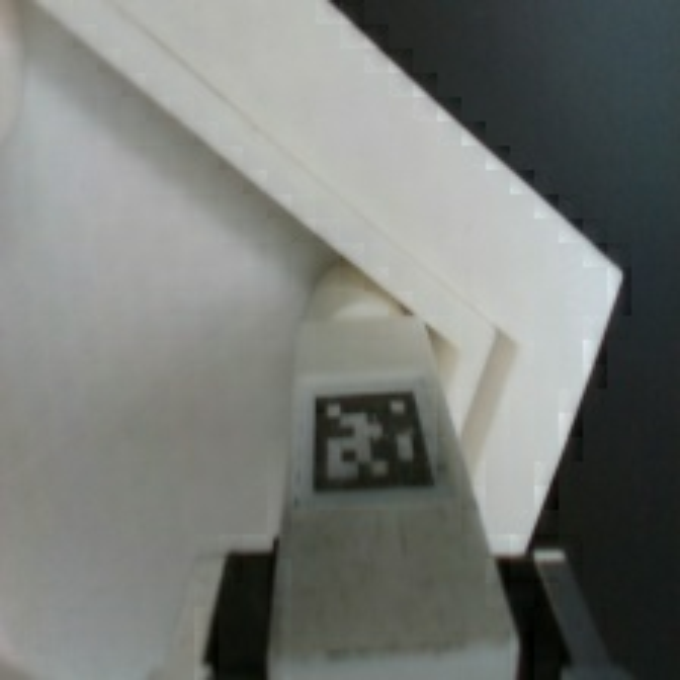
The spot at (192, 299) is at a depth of 14.0 cm.
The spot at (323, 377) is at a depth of 9.3 cm.
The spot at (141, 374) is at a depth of 14.4 cm.
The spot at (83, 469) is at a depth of 14.9 cm.
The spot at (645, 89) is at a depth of 13.7 cm.
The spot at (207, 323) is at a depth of 14.1 cm.
